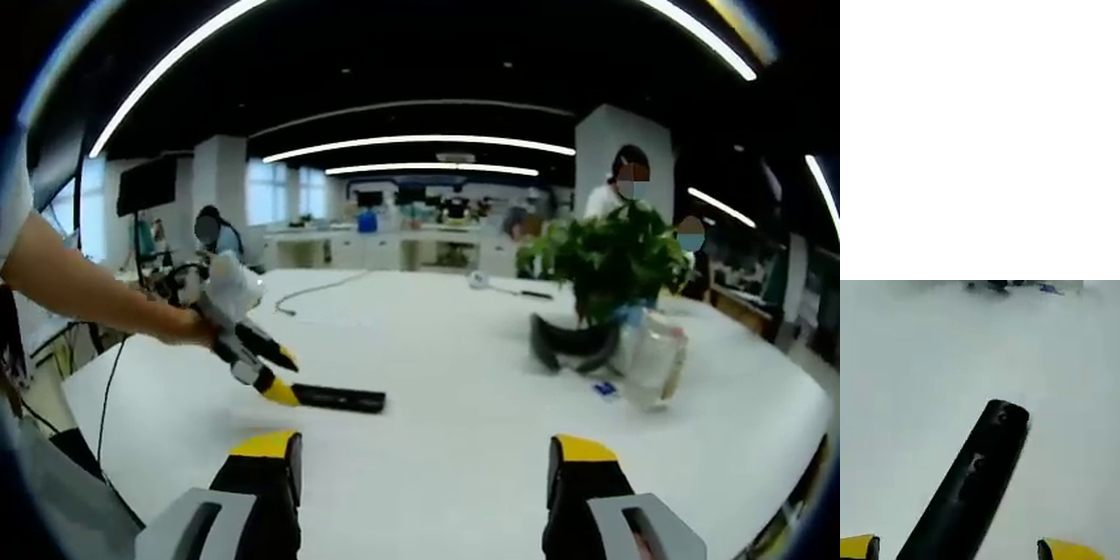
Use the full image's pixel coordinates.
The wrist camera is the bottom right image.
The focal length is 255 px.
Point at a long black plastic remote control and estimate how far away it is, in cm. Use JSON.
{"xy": [966, 493], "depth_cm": 15.9}
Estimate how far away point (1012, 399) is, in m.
0.237
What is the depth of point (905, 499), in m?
0.171
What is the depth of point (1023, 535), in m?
0.153
